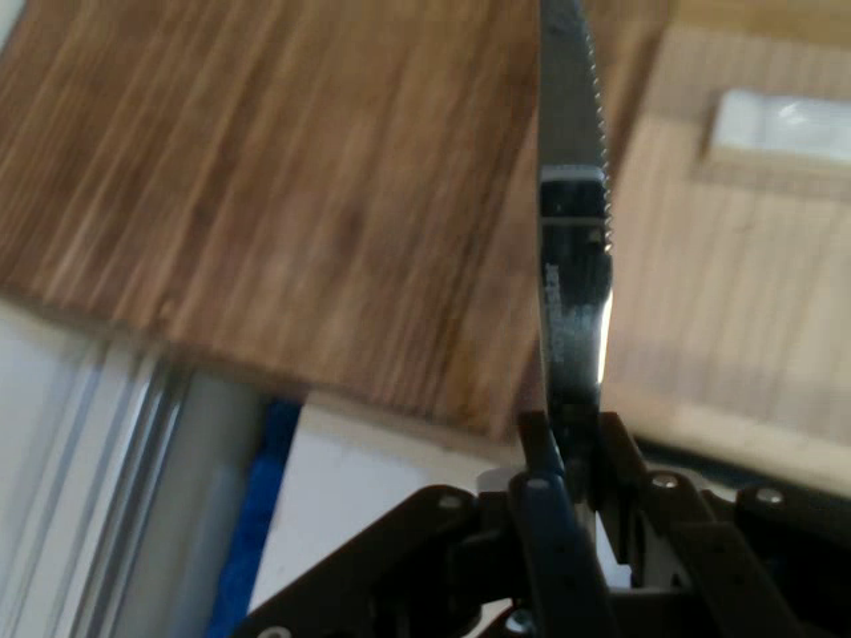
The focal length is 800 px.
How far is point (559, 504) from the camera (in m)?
0.123
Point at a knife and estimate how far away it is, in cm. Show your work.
Position in the image: (575, 245)
Edge pixels: (540, 251), (609, 250)
Size in pixels = √((609 - 540)² + (251 - 250)²) = 69 px
Physical size ≈ 1.4 cm
Depth = focal length × physical size / size in pixels = 800 × 1.4 / 69 = 16.2 cm
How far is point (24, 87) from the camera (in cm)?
50.9
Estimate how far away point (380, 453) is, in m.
0.514
